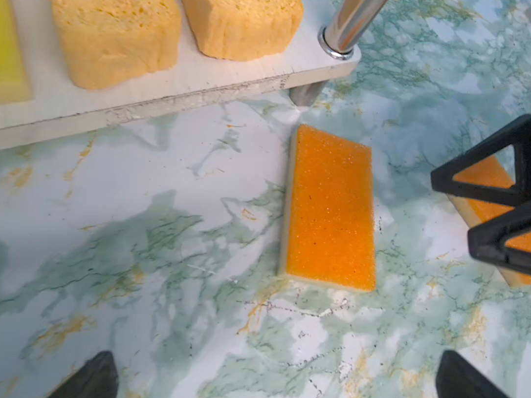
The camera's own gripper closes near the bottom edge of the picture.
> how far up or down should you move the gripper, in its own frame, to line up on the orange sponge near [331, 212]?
Down 4.6 cm.
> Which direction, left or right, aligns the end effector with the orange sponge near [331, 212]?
right
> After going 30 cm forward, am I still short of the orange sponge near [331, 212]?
Nope.
